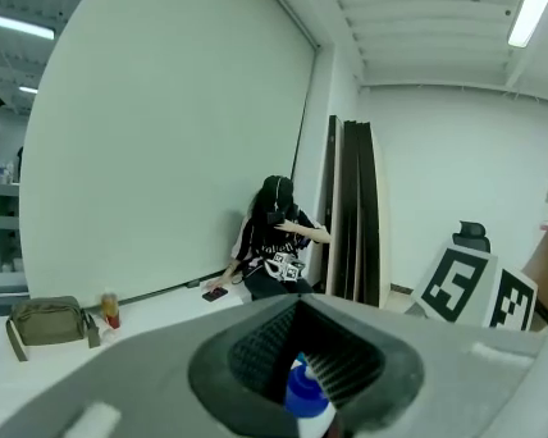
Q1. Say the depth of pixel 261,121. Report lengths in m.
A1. approximately 1.22 metres

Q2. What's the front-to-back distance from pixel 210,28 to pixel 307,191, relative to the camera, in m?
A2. approximately 0.90 metres

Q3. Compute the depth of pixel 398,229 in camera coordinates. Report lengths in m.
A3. approximately 2.07 metres

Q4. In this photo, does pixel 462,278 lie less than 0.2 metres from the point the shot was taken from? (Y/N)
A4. Y

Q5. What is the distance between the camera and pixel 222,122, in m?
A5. approximately 0.99 metres

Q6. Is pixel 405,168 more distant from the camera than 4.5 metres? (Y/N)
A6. N

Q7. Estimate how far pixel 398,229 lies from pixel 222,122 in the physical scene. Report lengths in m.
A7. approximately 2.21 metres

